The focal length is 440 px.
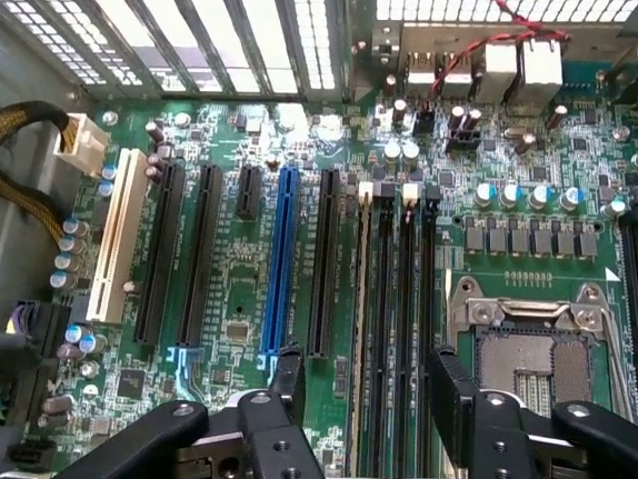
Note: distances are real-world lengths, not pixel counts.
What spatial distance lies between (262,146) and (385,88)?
0.234 ft

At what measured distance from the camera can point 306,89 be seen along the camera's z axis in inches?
8.87

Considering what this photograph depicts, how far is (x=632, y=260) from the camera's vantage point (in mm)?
194

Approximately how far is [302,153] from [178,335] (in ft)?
0.35

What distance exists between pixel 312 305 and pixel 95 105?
17.0 centimetres

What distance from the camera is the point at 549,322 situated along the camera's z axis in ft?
0.64

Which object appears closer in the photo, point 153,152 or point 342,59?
point 342,59

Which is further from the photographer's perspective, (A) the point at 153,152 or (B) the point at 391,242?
(A) the point at 153,152

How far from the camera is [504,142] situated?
21.9cm

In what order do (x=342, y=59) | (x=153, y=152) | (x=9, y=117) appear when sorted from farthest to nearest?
(x=153, y=152), (x=342, y=59), (x=9, y=117)

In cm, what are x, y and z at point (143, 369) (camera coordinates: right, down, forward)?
(-8.3, 6.2, 20.9)

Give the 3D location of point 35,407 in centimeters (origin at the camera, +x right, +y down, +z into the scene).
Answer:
(-12.8, 7.6, 19.9)

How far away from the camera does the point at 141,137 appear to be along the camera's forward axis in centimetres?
24.0

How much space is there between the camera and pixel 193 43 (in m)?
0.20

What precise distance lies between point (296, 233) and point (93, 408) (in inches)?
4.92

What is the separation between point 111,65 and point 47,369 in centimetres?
15.0

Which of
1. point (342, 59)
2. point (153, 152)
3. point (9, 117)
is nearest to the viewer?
point (9, 117)

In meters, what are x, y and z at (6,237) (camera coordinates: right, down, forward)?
(-0.143, -0.001, 0.202)

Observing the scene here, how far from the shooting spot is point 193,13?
0.595 ft

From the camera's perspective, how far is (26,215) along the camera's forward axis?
212mm

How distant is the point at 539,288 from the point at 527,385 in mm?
44

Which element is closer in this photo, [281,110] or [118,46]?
[118,46]

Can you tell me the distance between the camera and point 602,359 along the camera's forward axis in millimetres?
188
